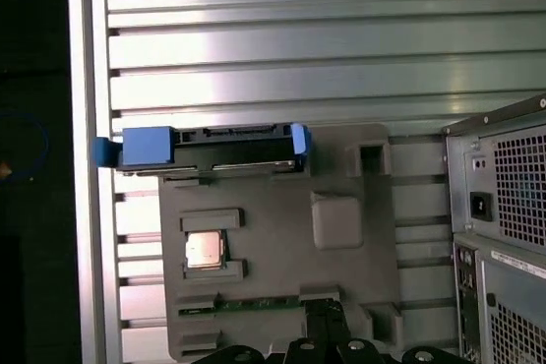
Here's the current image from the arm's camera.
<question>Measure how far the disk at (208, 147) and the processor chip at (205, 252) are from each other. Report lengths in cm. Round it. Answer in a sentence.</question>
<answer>The distance of the disk at (208, 147) from the processor chip at (205, 252) is about 16 cm.</answer>
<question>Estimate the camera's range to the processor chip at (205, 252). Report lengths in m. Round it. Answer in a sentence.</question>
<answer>The processor chip at (205, 252) appears at a camera distance of 0.35 m.</answer>
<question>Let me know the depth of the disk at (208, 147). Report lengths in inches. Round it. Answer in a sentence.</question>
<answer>In this image, the depth of the disk at (208, 147) is roughly 9 in.</answer>
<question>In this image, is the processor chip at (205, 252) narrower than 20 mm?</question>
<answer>no</answer>
